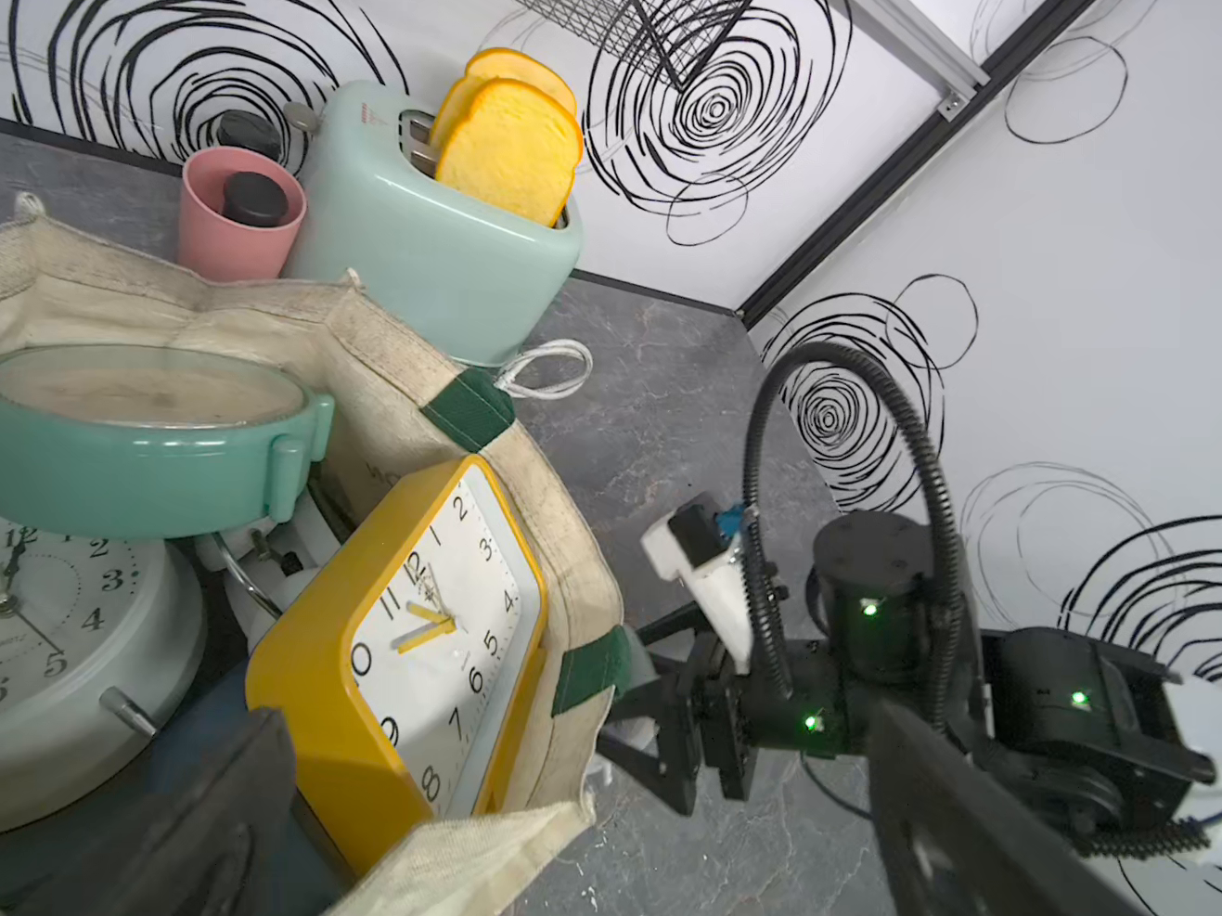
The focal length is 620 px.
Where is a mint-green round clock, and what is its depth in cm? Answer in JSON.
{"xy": [125, 442], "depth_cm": 22.0}
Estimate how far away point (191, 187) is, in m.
0.428
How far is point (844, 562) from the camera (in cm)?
31.2
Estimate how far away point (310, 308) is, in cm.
28.9
